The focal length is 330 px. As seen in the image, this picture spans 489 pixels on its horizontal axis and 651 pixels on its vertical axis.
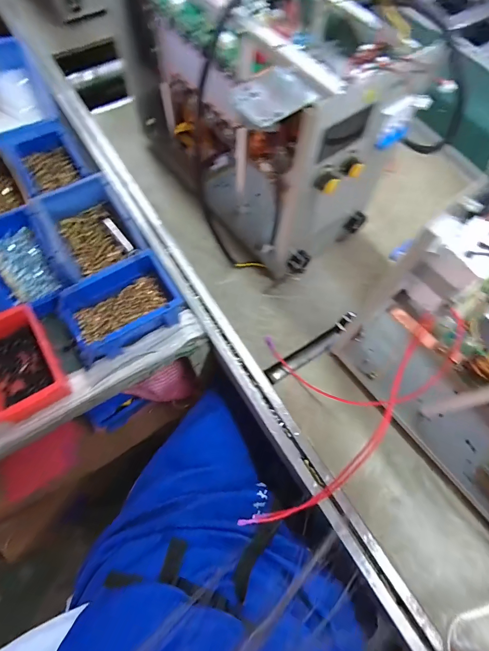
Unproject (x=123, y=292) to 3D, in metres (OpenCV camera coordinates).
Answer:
(-0.189, -0.051, 0.516)

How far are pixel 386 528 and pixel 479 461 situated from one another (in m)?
0.162

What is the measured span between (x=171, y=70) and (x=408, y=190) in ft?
1.464

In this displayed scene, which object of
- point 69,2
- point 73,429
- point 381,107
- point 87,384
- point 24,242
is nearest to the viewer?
point 381,107

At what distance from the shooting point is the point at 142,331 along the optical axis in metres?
0.513

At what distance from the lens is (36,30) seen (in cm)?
86.1

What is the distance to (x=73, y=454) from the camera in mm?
741

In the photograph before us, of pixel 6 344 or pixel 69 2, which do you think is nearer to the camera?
pixel 6 344

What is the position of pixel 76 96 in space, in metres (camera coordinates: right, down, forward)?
(-0.388, -0.529, 0.763)

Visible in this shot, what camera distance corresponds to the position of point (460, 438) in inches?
18.96

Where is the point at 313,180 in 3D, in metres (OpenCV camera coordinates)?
(0.082, -0.172, 0.392)

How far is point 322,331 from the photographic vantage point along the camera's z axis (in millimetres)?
559

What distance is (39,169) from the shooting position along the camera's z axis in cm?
59.2

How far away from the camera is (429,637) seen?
1.322 feet

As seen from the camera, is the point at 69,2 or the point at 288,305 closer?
the point at 288,305

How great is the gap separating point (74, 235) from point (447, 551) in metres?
0.729

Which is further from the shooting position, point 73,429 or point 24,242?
point 73,429

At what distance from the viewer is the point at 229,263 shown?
592 mm

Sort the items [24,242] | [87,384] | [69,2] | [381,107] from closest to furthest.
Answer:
[381,107]
[87,384]
[24,242]
[69,2]

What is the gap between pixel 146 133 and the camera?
0.702 meters

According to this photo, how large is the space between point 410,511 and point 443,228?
38.2 centimetres

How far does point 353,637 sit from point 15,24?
1.528 meters

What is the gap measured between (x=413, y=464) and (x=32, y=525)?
88.8 centimetres
